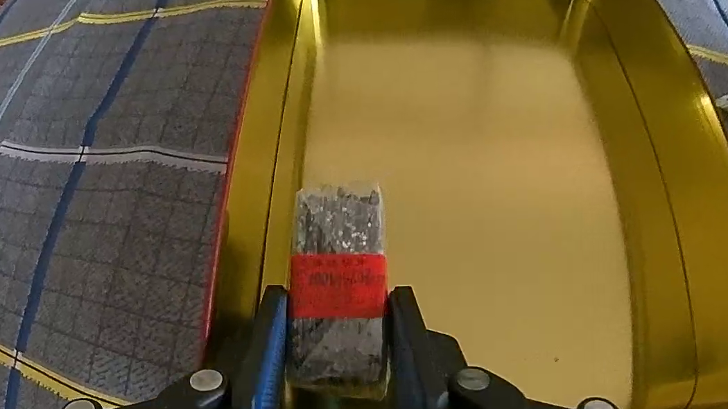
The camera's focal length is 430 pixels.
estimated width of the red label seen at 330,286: 1.8 cm
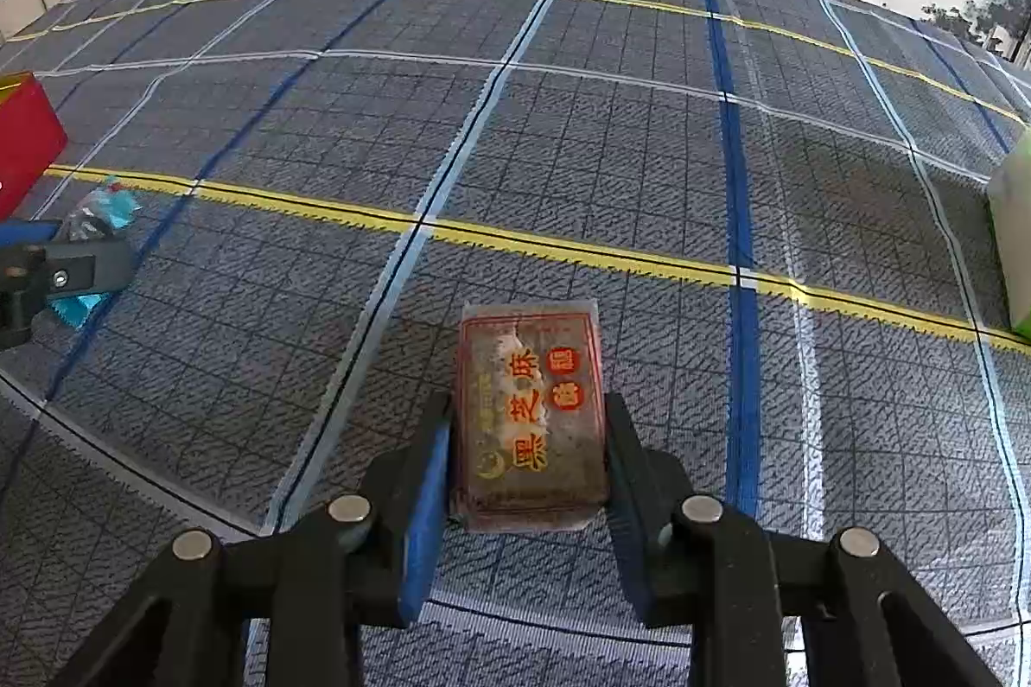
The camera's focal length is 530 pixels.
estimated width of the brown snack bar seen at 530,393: 2.9 cm
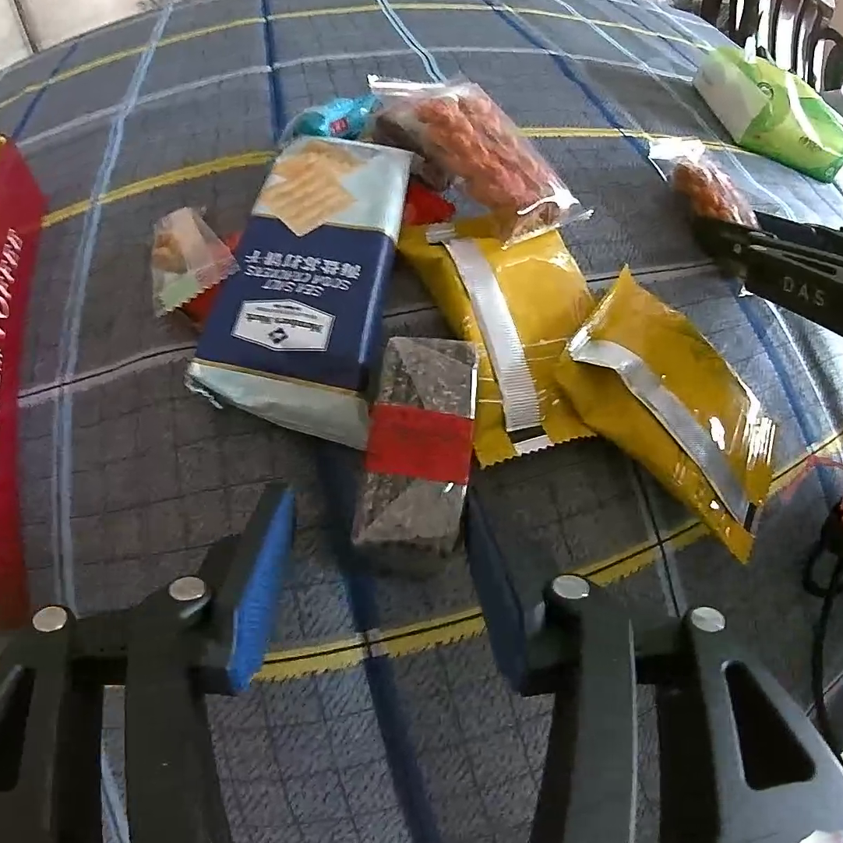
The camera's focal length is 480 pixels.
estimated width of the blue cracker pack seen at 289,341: 5.0 cm
